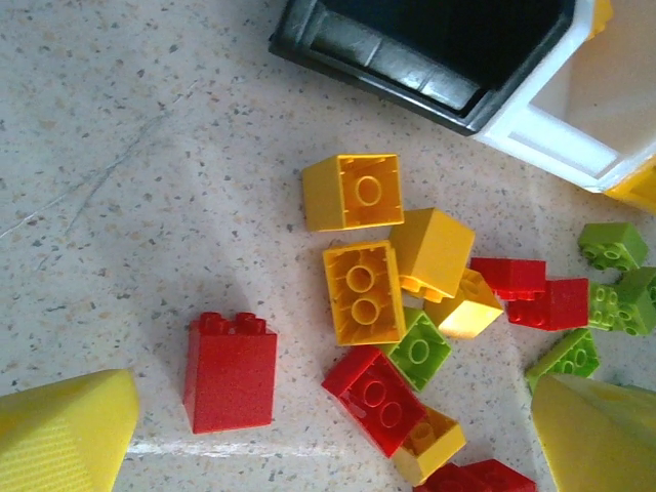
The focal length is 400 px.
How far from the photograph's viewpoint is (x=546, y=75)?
19.5 cm

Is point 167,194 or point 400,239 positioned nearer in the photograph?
point 167,194

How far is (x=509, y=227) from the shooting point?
0.272 meters

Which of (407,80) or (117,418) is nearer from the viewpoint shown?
(117,418)

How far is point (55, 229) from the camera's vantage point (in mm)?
158

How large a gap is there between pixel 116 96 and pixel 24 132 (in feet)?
0.122

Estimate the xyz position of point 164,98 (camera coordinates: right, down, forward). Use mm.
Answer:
(-72, -65, 176)

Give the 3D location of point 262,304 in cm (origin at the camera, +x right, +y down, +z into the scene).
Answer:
(-3.2, 2.9, 19.6)

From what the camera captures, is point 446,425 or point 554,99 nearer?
point 446,425

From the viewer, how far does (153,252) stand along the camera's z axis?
174mm

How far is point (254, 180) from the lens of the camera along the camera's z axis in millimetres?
194

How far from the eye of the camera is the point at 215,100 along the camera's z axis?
186 mm

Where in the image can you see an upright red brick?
[231,370]

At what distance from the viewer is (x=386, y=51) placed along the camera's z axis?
180mm

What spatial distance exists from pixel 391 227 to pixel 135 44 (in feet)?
0.502

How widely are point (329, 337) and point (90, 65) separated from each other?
16.6 cm

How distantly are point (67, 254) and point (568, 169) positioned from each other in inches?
10.91

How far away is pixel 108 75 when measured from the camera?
0.545 ft
